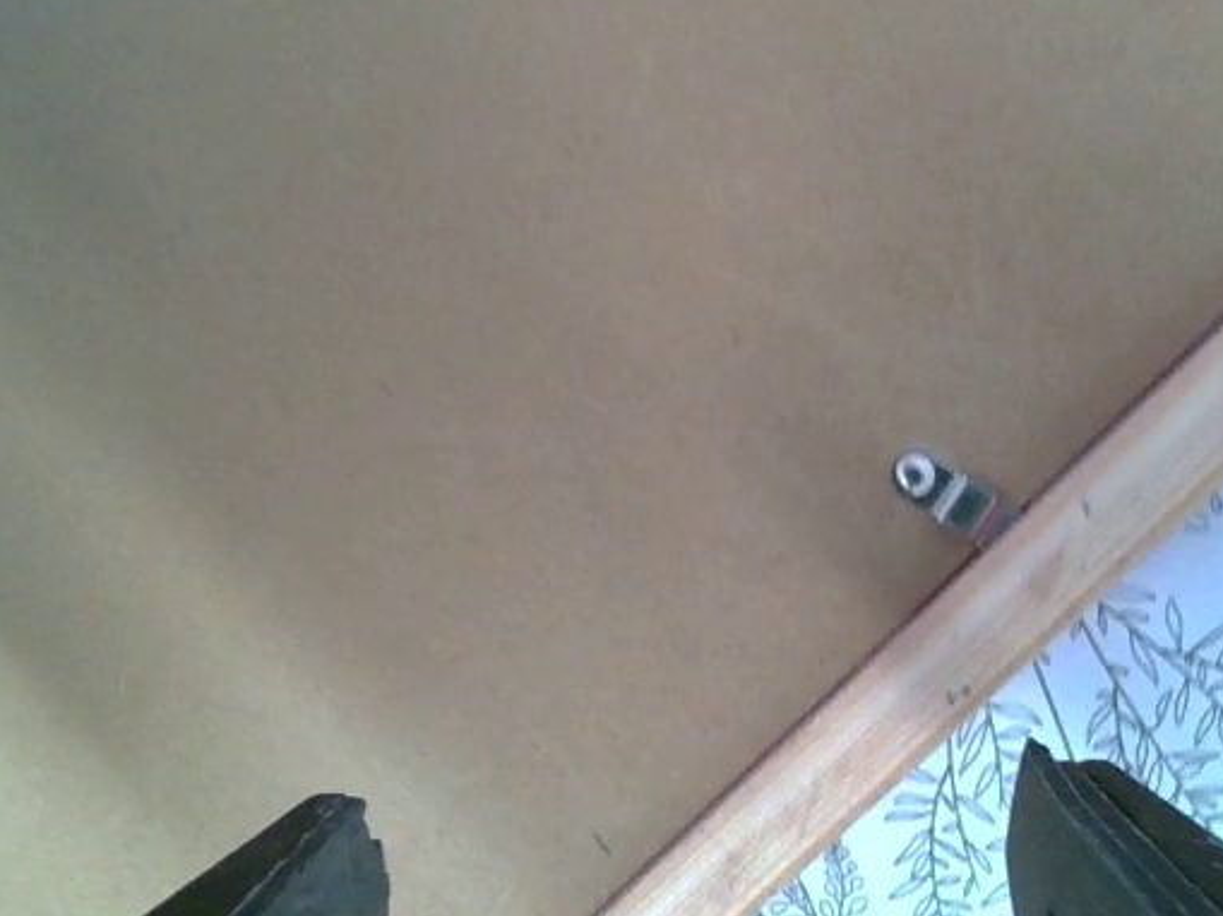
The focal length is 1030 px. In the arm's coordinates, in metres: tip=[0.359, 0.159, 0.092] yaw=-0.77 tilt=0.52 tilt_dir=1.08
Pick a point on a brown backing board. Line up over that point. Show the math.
Brown backing board: pixel (349, 282)
Spot straight below the gripper: (770, 715)
Offset right in the picture ≈ -0.076 m
Offset up in the picture ≈ 0.077 m
Picture right, in the arm's axes = (cos(yaw), sin(yaw)) = (cos(-0.77), sin(-0.77)) = (0.718, -0.696)
Picture up, in the arm's axes = (-sin(yaw), cos(yaw)) = (0.696, 0.718)
Move = offset right × picture right + offset up × picture up = -0.076 × (0.718, -0.696) + 0.077 × (0.696, 0.718) = (-0.001, 0.108) m
Goal = tip + move = (0.359, 0.159) + (-0.001, 0.108) = (0.358, 0.267) m
Length of the move = √((-0.001)² + 0.108²) = 0.108 m
Lined up before moving (within 0.02 m)? 0.108 ≥ 0.02, so no
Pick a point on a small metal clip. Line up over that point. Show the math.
Small metal clip: pixel (959, 498)
Spot straight below the gripper: (770, 715)
Offset right in the picture ≈ 0.030 m
Offset up in the picture ≈ 0.035 m
Picture right, in the arm's axes = (cos(yaw), sin(yaw)) = (cos(-0.77), sin(-0.77)) = (0.718, -0.696)
Picture up, in the arm's axes = (-sin(yaw), cos(yaw)) = (0.696, 0.718)
Move = offset right × picture right + offset up × picture up = 0.030 × (0.718, -0.696) + 0.035 × (0.696, 0.718) = (0.046, 0.004) m
Goal = tip + move = (0.359, 0.159) + (0.046, 0.004) = (0.405, 0.163) m
Length of the move = √(0.046² + 0.004²) = 0.046 m
Lined up before moving (within 0.02 m)? 0.046 ≥ 0.02, so no
